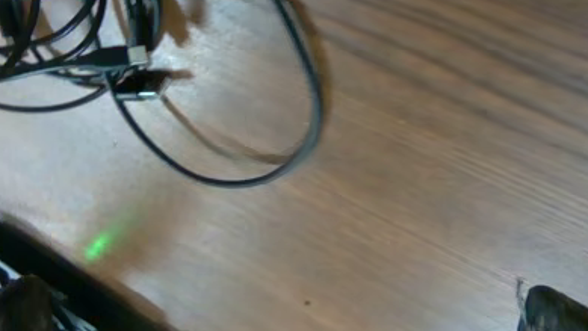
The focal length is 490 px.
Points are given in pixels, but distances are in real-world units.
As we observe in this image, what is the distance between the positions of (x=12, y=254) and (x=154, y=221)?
0.23 meters

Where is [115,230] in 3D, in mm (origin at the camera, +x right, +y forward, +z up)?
(-130, 361, -47)

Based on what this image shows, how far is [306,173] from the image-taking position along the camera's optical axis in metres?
0.23

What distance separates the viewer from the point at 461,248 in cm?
20.7

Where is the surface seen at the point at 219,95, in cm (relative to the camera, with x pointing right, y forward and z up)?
(-3.4, 22.5, 3.2)

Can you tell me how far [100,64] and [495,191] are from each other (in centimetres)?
18.5

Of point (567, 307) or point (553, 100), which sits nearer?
point (567, 307)

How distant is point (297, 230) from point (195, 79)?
0.09 metres

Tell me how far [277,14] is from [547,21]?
92mm

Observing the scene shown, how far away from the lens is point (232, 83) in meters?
0.22

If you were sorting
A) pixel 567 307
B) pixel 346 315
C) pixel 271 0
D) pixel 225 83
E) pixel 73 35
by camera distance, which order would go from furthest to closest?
pixel 346 315 → pixel 73 35 → pixel 225 83 → pixel 271 0 → pixel 567 307

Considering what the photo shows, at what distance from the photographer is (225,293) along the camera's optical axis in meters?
0.33

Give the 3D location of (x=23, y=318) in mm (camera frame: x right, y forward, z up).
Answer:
(-48, 87, -27)

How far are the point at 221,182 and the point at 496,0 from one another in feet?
0.54

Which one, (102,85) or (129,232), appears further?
(129,232)

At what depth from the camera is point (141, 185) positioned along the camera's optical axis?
30.7cm

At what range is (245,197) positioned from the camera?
260 mm

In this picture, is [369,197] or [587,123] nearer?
[587,123]

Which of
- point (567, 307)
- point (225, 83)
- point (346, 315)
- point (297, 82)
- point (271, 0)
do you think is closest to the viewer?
point (567, 307)

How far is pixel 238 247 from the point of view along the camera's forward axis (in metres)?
0.29

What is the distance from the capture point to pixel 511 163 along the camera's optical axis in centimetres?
17.2

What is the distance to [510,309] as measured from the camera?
21.3cm

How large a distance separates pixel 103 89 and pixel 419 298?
19.6 cm
